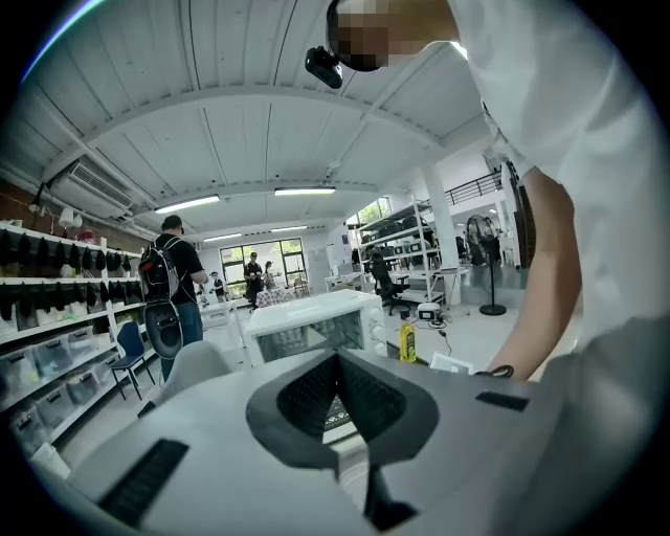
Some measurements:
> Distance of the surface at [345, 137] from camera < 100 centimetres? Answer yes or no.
No
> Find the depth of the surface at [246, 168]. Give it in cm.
221.1 centimetres
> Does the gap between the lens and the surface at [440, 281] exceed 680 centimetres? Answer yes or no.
No
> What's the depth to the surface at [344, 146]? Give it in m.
2.095 metres
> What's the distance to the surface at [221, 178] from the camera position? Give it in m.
2.235 metres
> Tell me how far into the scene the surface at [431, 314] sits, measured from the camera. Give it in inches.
83.4 inches
